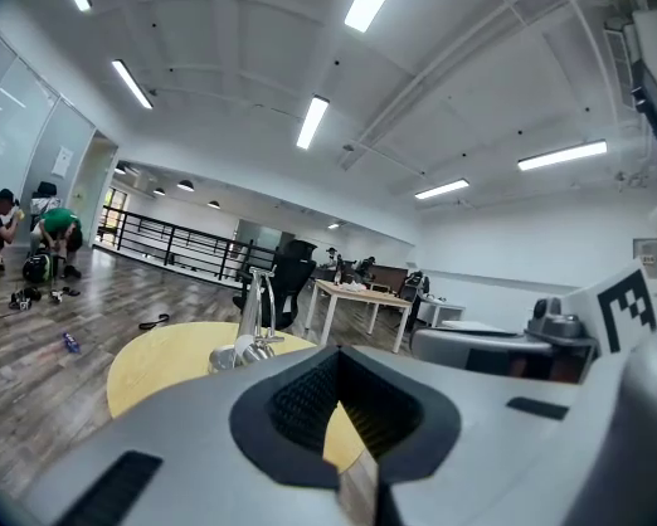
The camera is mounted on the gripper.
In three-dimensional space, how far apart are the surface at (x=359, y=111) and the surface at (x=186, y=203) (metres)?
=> 5.37 meters
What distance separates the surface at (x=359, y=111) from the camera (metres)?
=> 2.63 meters
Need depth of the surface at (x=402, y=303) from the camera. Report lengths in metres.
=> 2.41 meters
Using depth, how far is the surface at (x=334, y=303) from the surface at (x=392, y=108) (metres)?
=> 2.87 meters
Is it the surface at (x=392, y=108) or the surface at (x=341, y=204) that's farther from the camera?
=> the surface at (x=341, y=204)
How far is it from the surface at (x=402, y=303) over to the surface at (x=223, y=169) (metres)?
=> 4.32 meters
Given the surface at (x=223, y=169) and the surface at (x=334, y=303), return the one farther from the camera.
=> the surface at (x=223, y=169)
